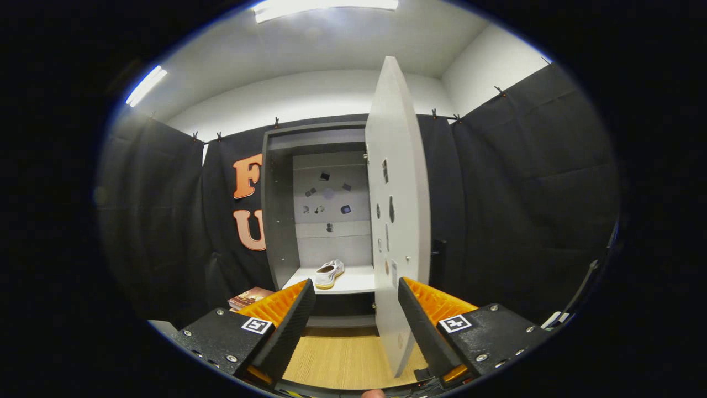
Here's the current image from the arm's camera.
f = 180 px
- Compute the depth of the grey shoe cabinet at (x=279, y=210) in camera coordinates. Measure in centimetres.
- 59.9 centimetres
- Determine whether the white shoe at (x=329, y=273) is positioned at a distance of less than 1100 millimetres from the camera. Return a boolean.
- true
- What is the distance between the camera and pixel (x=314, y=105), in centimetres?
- 112.8 centimetres
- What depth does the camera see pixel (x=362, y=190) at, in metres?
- 0.806 metres
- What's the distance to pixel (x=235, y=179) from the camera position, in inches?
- 36.4 inches
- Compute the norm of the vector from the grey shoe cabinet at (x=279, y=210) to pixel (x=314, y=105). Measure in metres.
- 1.025 metres
